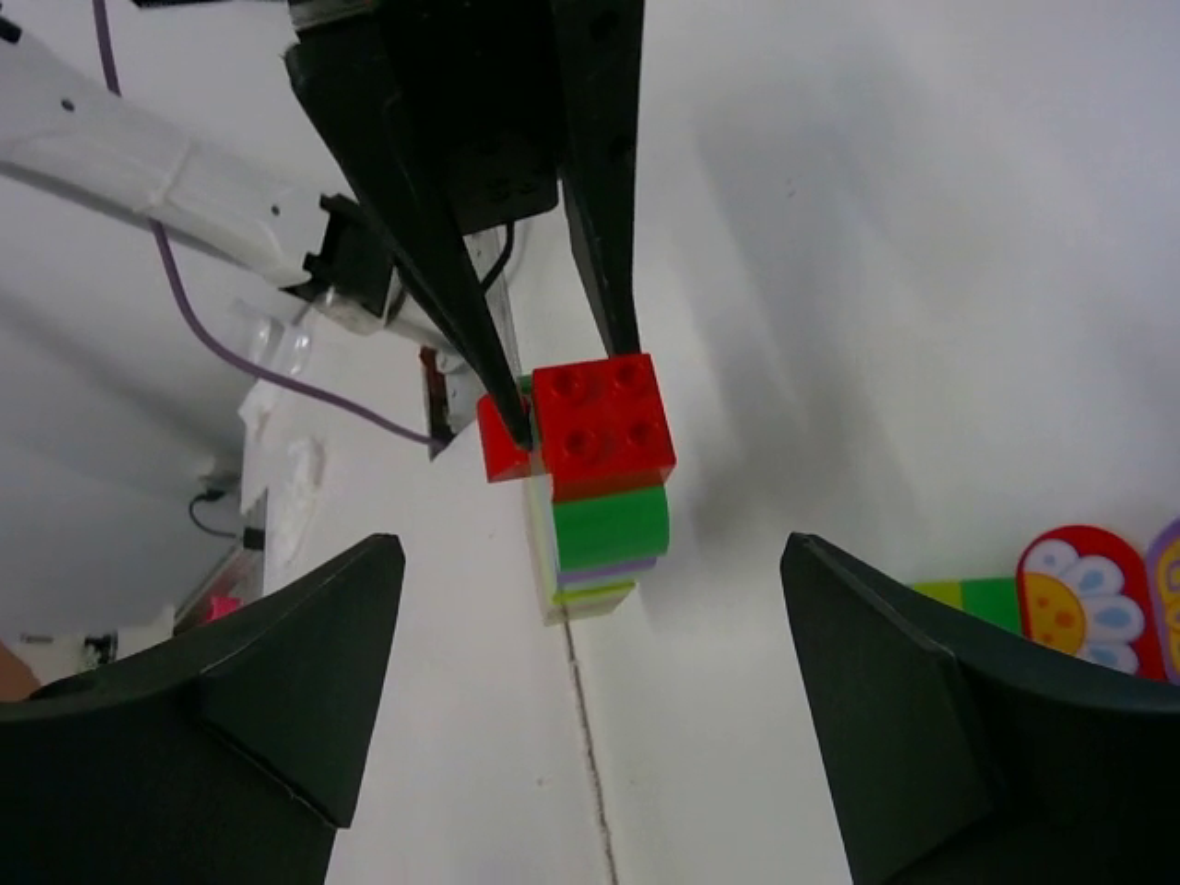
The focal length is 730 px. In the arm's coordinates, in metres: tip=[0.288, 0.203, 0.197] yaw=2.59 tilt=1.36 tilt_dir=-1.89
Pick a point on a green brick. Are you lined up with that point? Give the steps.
Green brick: at (609, 530)
Going straight down, the gripper lands at: (977, 648)
Offset right in the image: about -0.028 m
Offset up in the image: about 0.019 m
Image right, in the arm's axes = (cos(yaw), sin(yaw)) = (cos(2.59), sin(2.59)) = (-0.852, 0.524)
Image up, in the arm's axes = (-sin(yaw), cos(yaw)) = (-0.524, -0.852)
Move = offset right * image right + offset up * image up = -0.028 * (-0.852, 0.524) + 0.019 * (-0.524, -0.852) = (0.014, -0.031) m
Target = tip + move = (0.288, 0.203) + (0.014, -0.031) = (0.302, 0.172) m
Distance to move = sqrt(0.014^2 + (-0.031)^2) = 0.034 m
Lined up (within 0.02 m)? 0.034 >= 0.02, so no
